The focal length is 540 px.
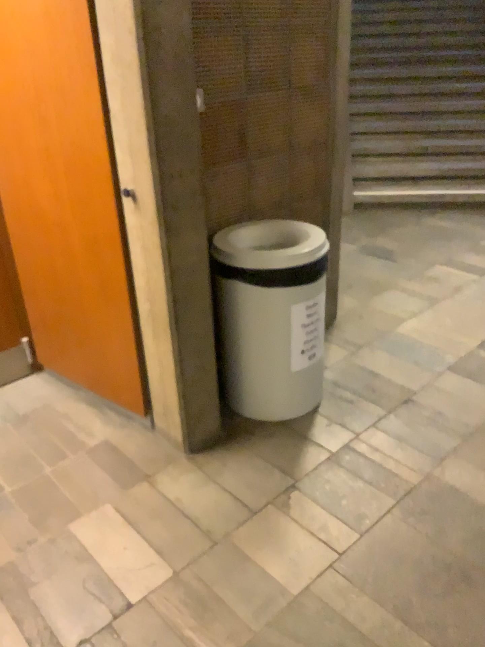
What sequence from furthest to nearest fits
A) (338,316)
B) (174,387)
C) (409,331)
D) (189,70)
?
(338,316) → (409,331) → (174,387) → (189,70)

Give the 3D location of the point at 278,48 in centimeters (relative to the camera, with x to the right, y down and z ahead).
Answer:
(15, -108, 220)

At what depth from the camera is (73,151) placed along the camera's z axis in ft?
6.14

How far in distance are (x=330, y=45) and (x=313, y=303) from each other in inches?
46.0

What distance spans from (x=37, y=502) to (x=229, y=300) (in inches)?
38.8

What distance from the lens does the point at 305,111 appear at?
94.8 inches

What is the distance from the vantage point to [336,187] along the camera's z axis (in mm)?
2707

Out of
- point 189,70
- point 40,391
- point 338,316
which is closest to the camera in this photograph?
point 189,70

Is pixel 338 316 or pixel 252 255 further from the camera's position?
pixel 338 316

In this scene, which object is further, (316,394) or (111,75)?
(316,394)

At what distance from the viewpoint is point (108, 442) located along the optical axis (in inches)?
86.0

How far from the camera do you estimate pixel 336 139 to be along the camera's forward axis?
2570 mm

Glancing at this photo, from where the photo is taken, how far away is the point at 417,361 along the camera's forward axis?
2625 millimetres

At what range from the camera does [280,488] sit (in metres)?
1.92

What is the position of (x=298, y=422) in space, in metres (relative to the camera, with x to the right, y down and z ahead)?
(0.24, 0.44, 2.26)

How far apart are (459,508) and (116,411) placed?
139cm

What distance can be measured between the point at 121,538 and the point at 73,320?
95 cm

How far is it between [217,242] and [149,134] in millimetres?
682

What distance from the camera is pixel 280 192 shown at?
248 cm

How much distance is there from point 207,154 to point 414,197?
3.33m

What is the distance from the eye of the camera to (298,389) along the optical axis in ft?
7.27

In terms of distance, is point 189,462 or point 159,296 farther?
point 189,462

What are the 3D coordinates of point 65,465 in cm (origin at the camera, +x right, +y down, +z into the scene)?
(-67, 57, 207)
